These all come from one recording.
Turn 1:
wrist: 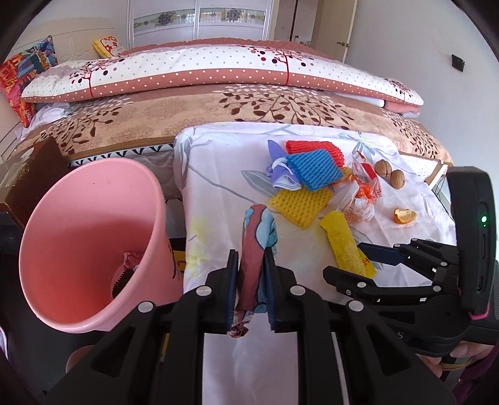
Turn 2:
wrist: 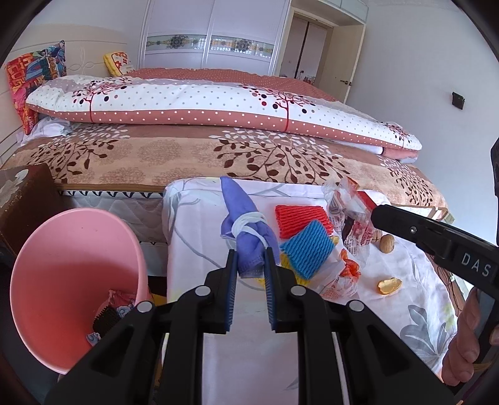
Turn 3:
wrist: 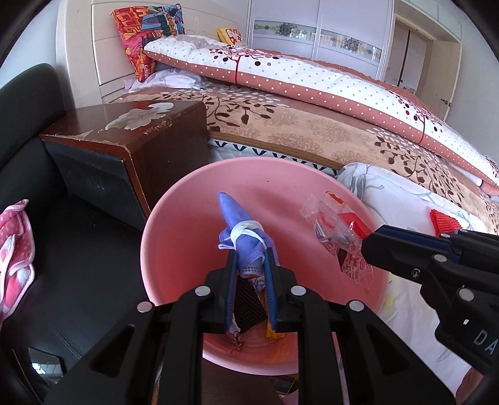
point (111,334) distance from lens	46 millimetres
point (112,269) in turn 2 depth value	264 millimetres
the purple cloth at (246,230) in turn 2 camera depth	134 millimetres
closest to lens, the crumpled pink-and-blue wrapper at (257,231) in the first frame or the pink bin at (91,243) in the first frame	the crumpled pink-and-blue wrapper
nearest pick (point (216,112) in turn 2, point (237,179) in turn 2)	point (237,179) in turn 2
